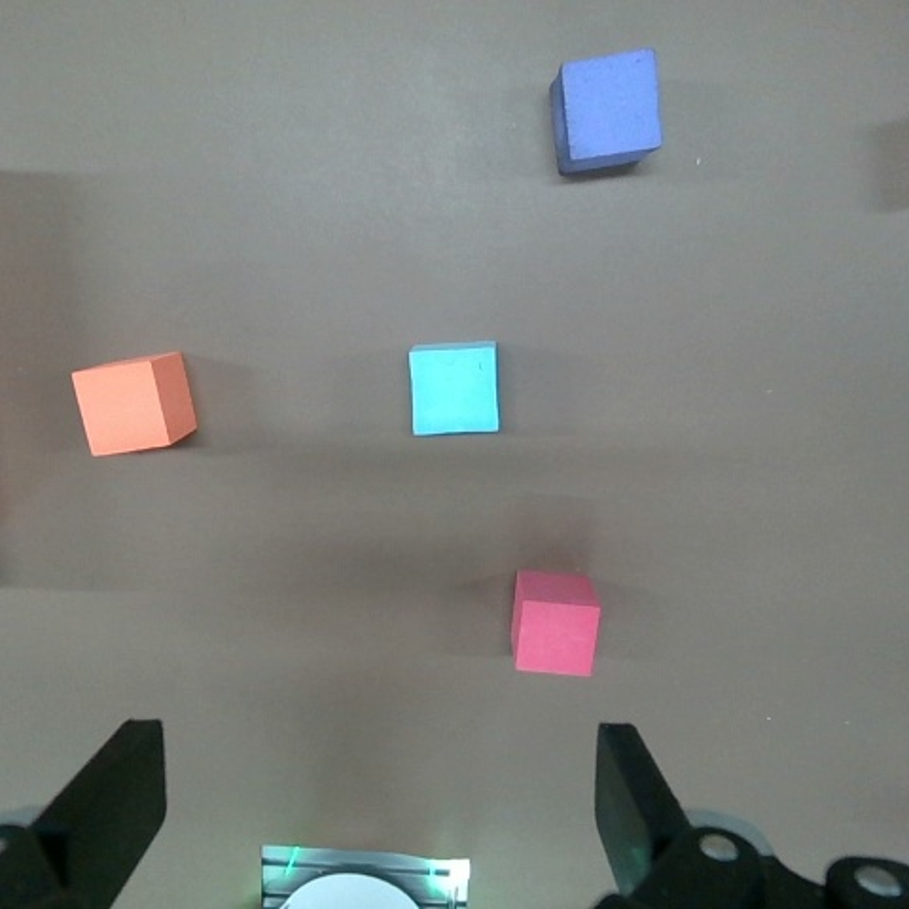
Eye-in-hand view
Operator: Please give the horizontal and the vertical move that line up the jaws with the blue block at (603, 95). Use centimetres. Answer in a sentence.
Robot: Jog 11.9cm right and 26.7cm up.
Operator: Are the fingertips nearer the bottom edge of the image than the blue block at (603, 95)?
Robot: Yes.
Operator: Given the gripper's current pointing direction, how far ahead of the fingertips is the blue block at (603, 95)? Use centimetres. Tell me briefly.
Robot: Looks like 32.2cm.
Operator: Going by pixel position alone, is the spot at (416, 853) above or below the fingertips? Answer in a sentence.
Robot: The spot at (416, 853) appears below the fingertips in the image.
